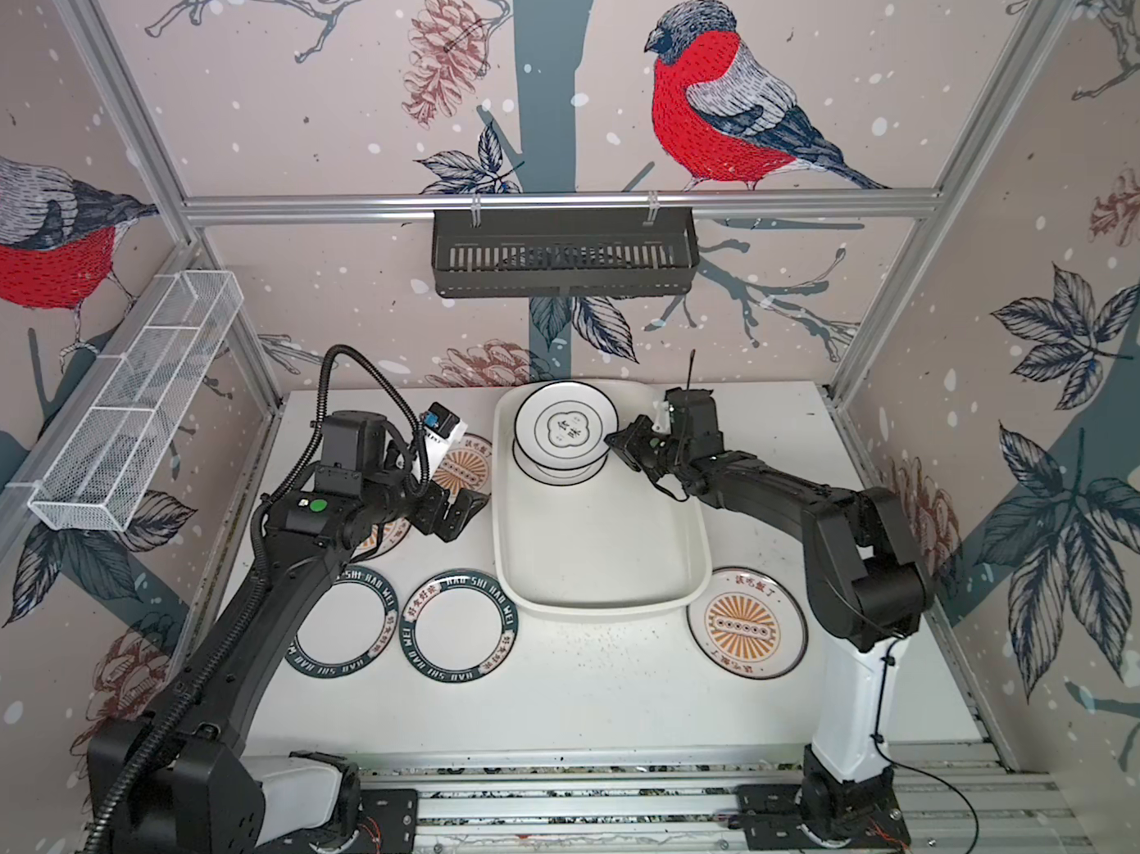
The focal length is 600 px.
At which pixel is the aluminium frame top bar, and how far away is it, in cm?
(851, 203), 94.0 cm
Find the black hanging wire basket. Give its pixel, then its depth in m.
(474, 254), 0.956 m
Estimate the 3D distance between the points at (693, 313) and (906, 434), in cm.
44.8
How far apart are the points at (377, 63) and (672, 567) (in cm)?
86.3
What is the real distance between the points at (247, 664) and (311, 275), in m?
0.799
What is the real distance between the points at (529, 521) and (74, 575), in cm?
64.1
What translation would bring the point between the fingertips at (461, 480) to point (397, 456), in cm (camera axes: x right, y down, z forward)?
-7.0, -3.3, -7.5
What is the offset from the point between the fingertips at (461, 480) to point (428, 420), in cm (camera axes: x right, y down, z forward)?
-2.4, -7.5, -12.7
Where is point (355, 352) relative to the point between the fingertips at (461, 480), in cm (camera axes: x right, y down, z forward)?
-10.0, -14.8, -14.9
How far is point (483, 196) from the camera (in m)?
0.953
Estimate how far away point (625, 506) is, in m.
1.043
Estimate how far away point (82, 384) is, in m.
0.750
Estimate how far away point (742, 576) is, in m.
0.955
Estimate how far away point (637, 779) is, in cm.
79.8
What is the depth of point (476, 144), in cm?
90.8
